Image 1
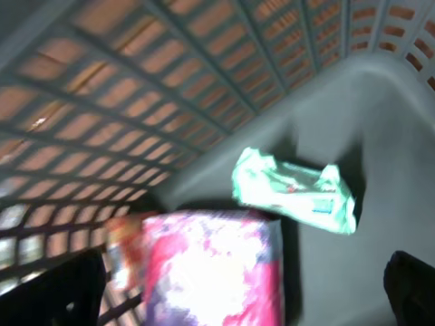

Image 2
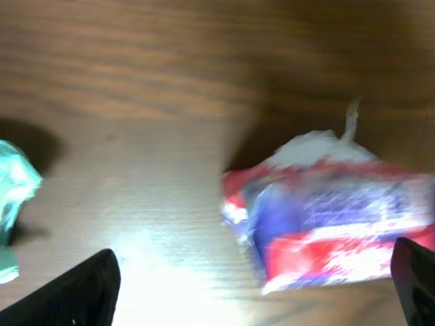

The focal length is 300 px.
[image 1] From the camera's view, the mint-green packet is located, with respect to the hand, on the right.
